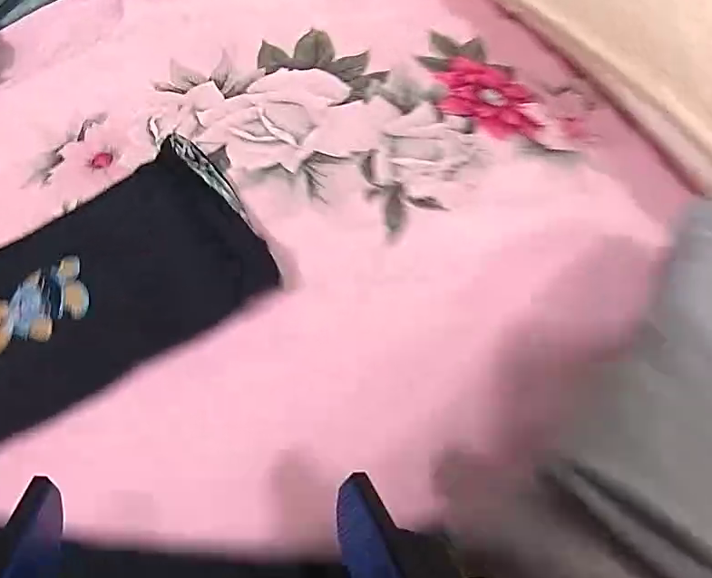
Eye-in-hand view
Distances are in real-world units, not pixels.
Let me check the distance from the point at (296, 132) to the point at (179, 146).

approximately 2.8 inches

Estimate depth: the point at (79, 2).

approximately 17.4 inches

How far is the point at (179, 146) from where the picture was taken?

approximately 12.4 inches

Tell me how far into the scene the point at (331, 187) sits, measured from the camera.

approximately 12.1 inches

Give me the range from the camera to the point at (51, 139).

approximately 14.1 inches

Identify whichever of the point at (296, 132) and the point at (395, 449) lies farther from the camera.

the point at (296, 132)

